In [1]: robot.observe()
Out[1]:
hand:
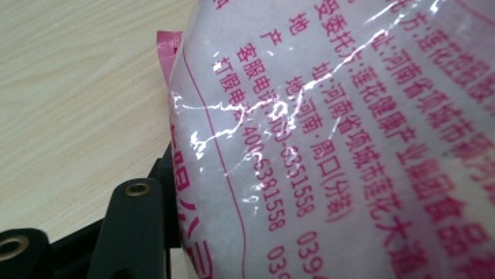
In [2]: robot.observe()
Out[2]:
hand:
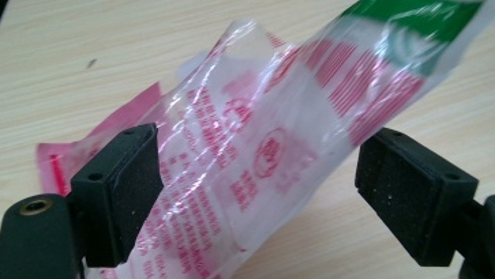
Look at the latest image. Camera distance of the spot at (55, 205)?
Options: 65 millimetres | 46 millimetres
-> 65 millimetres
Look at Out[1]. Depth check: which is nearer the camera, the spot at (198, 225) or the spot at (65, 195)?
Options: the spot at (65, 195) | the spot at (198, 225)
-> the spot at (198, 225)
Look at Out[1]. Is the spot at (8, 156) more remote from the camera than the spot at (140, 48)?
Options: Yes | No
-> No
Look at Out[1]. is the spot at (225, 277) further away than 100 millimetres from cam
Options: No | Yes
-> No
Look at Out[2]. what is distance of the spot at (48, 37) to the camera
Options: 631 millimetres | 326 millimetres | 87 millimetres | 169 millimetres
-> 326 millimetres
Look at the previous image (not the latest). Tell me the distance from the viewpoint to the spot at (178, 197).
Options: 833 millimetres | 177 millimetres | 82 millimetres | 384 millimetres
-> 82 millimetres
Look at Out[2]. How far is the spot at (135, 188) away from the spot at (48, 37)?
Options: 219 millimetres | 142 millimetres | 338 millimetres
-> 338 millimetres
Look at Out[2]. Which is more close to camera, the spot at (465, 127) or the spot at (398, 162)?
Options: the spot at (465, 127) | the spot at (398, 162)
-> the spot at (398, 162)
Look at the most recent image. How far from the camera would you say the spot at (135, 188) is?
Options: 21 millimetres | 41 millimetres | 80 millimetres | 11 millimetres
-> 80 millimetres
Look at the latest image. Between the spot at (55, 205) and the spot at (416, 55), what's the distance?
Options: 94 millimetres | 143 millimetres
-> 94 millimetres
